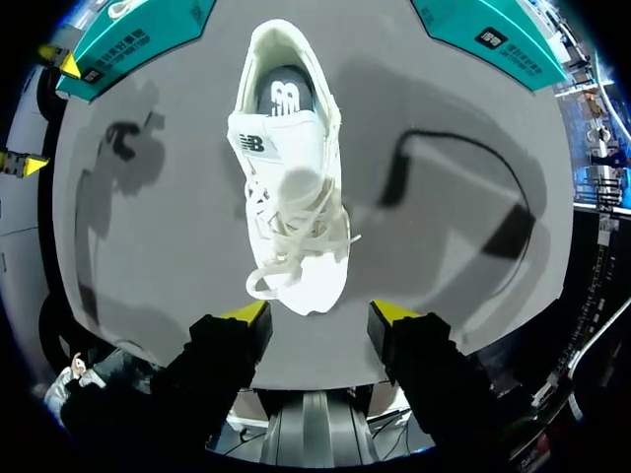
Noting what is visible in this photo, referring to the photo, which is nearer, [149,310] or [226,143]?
[226,143]

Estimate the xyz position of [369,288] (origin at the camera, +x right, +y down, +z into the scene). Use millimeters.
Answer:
(67, 79, 261)

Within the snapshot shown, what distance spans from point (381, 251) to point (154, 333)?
16.54 inches

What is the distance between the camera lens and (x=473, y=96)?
0.227 metres

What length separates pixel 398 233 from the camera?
0.829 feet

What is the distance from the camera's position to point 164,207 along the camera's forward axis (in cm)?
23.8

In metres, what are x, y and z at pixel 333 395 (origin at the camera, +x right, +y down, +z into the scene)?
(0.053, 0.558, 0.529)

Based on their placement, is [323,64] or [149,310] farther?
[149,310]

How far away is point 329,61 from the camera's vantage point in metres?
0.220

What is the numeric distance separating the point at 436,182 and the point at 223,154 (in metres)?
0.281

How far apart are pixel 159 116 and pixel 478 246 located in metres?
0.541

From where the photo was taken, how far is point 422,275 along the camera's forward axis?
261 millimetres

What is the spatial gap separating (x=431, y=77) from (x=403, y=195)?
20.3 cm

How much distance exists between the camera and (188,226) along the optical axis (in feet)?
0.797

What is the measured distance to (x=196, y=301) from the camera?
25.6 centimetres

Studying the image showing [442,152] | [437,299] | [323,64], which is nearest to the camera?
[323,64]

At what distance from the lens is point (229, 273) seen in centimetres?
25.3

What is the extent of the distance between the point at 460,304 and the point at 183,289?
0.437m

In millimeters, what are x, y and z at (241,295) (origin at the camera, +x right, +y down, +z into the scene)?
(-103, 90, 257)

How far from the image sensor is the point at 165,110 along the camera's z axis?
218 mm

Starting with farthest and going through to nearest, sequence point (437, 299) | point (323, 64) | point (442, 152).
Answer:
point (437, 299), point (442, 152), point (323, 64)

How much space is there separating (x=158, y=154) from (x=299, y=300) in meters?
0.283
